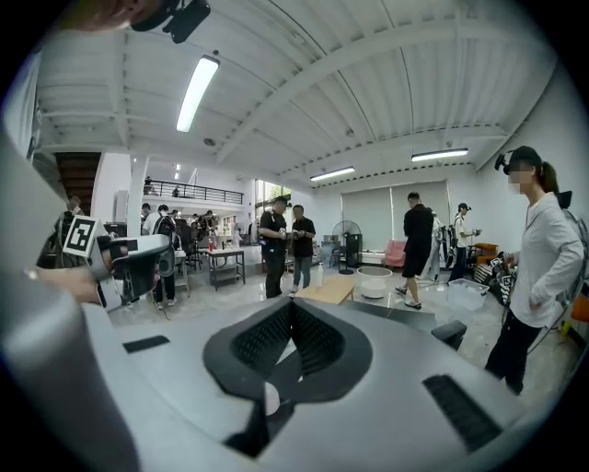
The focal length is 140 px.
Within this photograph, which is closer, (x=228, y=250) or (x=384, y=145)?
(x=384, y=145)

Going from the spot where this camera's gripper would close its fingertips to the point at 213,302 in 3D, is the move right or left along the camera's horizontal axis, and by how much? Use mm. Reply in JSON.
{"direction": "left", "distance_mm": 1352}

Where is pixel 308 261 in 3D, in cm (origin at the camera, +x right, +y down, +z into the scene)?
(26.9, 56.0, 243.8)

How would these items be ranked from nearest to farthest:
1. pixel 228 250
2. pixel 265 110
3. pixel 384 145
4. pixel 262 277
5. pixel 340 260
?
pixel 265 110 → pixel 384 145 → pixel 228 250 → pixel 262 277 → pixel 340 260

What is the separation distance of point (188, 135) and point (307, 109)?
84.95 inches

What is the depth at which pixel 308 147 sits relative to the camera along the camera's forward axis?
2.642m

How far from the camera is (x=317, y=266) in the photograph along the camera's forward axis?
14.784 ft

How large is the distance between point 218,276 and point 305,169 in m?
3.328

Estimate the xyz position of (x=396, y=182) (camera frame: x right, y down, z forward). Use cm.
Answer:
(307.1, -143.8, 348.5)

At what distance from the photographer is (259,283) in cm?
302.3

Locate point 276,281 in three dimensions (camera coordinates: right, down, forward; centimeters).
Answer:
(-26.2, 78.6, 203.1)

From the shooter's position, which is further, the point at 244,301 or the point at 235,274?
the point at 235,274

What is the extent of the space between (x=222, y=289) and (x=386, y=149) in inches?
170.67

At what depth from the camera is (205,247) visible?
117.79 inches

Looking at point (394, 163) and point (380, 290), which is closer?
point (380, 290)

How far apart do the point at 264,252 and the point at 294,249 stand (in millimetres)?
607

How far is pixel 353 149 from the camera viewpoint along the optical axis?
8.434 feet

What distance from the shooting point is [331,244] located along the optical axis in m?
4.485

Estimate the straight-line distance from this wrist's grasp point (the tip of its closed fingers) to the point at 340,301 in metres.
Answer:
1.423

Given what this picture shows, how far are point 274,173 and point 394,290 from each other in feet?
13.822

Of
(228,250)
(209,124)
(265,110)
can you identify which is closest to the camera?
(265,110)

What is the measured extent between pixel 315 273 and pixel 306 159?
9.982 ft

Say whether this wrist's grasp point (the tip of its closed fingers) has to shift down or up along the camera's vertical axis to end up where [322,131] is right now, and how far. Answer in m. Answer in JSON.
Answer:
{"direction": "up", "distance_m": 1.806}

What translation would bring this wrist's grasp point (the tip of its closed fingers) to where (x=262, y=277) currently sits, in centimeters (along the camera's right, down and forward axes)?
(-80.0, 116.9, 335.0)

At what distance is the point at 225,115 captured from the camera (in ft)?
5.357

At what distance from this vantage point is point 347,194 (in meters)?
4.718

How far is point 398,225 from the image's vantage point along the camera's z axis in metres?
3.543
